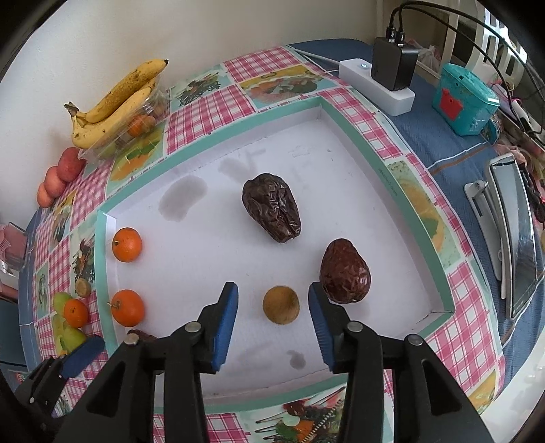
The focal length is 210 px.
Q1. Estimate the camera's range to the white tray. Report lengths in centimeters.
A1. 17.8

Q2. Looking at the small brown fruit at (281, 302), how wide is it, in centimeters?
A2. 2.5

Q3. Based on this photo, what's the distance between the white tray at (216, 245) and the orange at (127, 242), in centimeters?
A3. 9.3

